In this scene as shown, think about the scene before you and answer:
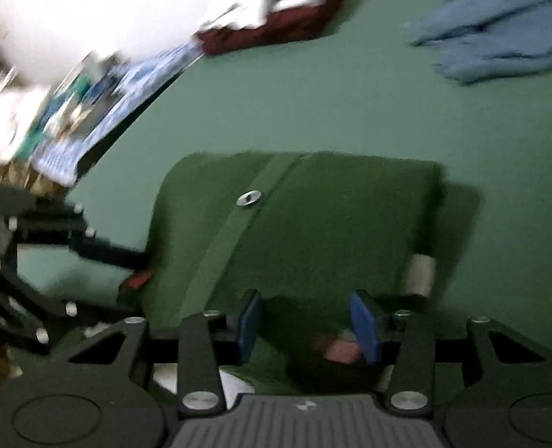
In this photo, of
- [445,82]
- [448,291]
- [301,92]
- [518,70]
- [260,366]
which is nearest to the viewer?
[260,366]

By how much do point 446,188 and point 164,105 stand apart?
48.8 centimetres

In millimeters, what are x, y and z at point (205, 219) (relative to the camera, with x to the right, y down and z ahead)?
(-40, -2, 200)

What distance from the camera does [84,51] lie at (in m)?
1.08

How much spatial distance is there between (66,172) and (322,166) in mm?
621

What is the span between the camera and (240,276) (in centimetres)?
16.3

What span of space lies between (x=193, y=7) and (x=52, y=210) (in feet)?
2.41

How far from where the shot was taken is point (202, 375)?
0.223ft

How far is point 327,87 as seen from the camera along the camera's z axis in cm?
40.6

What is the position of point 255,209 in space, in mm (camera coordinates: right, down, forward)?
(-10, -7, 179)

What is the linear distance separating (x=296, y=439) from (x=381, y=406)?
2.0 cm

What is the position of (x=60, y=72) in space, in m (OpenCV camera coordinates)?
(-0.971, -0.654, 1.256)

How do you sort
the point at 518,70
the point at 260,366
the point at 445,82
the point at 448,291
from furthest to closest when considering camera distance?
the point at 445,82 → the point at 518,70 → the point at 448,291 → the point at 260,366

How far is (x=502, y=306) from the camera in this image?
7.15 inches

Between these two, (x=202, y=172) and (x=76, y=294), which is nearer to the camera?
(x=202, y=172)

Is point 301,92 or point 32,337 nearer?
point 32,337

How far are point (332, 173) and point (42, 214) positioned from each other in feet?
0.75

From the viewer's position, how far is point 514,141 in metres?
0.25

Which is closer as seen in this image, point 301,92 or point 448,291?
point 448,291

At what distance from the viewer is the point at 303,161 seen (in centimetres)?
19.4

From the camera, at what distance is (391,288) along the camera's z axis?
15.6cm

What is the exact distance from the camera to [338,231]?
0.17 metres

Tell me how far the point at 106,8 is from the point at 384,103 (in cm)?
99.1
